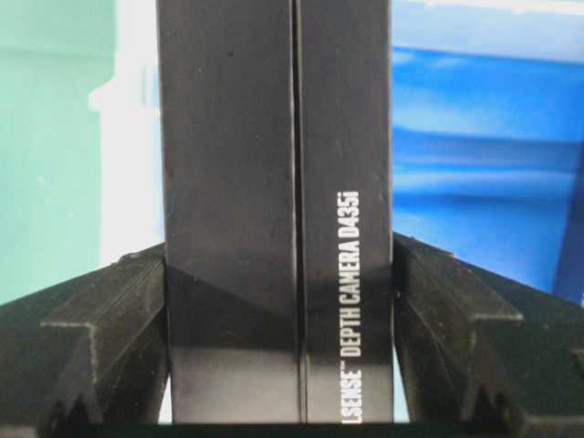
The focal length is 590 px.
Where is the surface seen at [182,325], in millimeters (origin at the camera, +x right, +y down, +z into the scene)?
(-23, 22, 130)

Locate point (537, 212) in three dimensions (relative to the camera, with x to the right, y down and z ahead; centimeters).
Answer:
(14.5, -0.8, 34.6)

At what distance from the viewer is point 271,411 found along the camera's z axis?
13.4 cm

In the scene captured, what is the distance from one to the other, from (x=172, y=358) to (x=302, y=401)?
1.21 inches

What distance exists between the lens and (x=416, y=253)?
127 millimetres

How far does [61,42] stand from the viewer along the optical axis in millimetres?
391

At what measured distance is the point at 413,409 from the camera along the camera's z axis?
0.126 metres

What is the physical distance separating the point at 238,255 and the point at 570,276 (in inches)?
11.23

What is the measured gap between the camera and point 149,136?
239 millimetres

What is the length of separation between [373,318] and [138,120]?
14.9 cm

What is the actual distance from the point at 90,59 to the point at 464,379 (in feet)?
1.170

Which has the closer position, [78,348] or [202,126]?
[78,348]

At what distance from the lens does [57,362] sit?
83 millimetres

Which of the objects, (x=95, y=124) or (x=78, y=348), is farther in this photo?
(x=95, y=124)

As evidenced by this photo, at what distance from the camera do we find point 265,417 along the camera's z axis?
13.4 cm

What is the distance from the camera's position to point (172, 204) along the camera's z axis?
0.124 metres

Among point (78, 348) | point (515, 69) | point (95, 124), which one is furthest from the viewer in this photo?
point (95, 124)

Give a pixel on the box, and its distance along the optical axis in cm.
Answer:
(274, 182), 12.1 cm
